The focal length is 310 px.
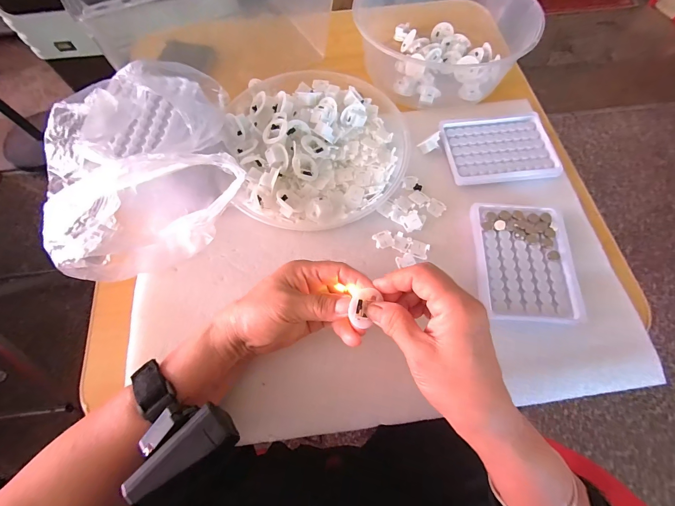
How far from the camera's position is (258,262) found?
34.2 centimetres

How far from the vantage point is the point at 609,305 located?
0.317 m

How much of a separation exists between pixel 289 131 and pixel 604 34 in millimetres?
2152

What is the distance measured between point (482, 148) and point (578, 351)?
24.9 centimetres

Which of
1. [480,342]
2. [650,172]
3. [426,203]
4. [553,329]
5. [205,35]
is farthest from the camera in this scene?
[650,172]

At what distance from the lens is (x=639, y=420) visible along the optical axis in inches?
36.40

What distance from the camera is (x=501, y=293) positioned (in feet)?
1.019

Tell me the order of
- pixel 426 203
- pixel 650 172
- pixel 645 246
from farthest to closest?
pixel 650 172, pixel 645 246, pixel 426 203

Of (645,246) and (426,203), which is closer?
(426,203)

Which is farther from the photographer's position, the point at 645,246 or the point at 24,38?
the point at 645,246

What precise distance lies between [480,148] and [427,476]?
0.421 m

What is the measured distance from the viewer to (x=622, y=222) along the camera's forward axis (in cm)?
119.1

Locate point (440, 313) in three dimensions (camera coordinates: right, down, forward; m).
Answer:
(0.070, 0.041, 0.208)

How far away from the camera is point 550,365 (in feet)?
0.977

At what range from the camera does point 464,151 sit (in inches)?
15.11

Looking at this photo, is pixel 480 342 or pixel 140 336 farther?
pixel 140 336

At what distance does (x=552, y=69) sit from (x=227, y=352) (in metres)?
1.973

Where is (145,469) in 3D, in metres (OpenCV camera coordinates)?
(-0.129, 0.145, 0.204)

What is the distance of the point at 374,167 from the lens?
1.194ft

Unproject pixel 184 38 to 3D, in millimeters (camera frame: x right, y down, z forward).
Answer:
(-230, -322, 459)

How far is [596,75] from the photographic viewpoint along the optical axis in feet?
5.075

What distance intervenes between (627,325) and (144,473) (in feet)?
1.447

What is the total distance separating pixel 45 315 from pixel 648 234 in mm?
2174
